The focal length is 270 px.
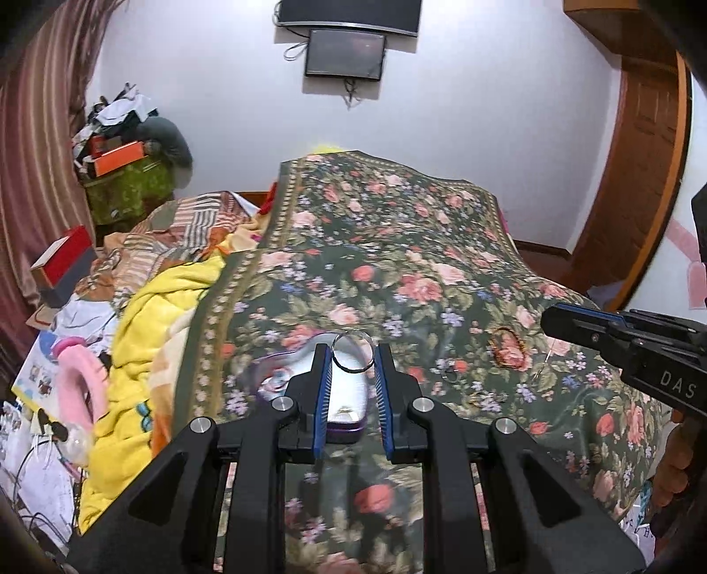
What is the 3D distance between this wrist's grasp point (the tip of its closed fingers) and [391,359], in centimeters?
2.8

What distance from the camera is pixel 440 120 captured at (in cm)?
131.2

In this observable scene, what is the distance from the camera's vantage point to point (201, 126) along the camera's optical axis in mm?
1209

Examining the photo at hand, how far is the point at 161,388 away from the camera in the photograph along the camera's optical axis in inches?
9.28

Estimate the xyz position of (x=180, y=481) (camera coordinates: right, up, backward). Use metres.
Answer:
(-0.042, -0.048, -0.042)

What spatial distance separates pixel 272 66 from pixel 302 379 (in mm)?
1603

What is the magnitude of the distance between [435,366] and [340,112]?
1444mm

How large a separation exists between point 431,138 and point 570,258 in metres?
1.64

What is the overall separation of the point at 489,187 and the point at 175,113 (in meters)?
2.07

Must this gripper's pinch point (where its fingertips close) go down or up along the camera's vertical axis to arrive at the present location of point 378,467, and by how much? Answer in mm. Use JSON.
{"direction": "down", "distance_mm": 109}

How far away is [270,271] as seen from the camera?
353mm

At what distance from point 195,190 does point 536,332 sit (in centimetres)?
184.6

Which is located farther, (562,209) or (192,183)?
(562,209)

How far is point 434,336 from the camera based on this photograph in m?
0.30

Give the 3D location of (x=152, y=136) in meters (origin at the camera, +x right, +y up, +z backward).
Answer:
(-1.069, 0.783, -0.975)

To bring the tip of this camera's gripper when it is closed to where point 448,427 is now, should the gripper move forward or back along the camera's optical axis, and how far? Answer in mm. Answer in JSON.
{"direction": "back", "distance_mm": 64}

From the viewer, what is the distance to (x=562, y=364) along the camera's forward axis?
261mm

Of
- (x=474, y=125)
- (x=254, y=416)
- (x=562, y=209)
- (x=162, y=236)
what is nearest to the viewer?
(x=254, y=416)

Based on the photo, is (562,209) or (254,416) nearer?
(254,416)

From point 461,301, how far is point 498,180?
1.65 metres

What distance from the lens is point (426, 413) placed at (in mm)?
73

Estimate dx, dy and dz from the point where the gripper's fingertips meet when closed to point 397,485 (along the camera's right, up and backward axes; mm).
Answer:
(34, -119, -35)

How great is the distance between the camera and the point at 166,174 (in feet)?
4.12

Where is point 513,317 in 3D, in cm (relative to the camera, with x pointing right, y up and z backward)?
(22.6, -4.7, -33.6)

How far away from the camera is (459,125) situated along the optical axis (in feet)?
4.35

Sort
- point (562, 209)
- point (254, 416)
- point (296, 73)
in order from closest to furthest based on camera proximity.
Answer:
point (254, 416) < point (296, 73) < point (562, 209)

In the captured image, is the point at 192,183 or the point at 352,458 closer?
the point at 352,458
